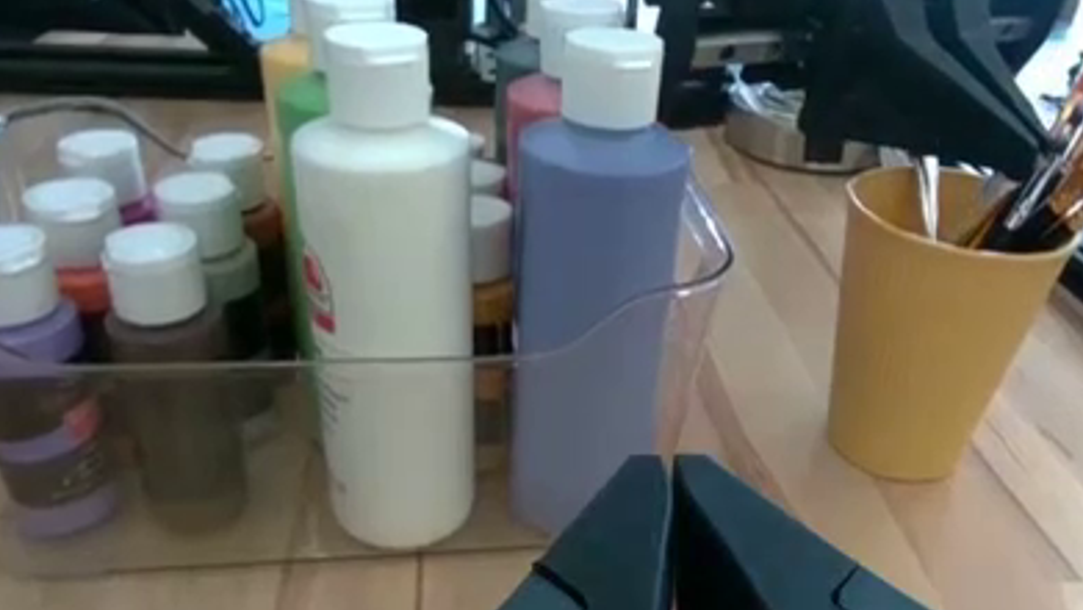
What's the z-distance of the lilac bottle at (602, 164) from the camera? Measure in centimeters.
24.1

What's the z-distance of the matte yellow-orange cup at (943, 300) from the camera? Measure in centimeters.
30.2

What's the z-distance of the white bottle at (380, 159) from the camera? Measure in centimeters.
22.9

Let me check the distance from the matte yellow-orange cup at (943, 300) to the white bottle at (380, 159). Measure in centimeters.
18.9

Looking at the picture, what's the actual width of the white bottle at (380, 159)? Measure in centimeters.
4.5

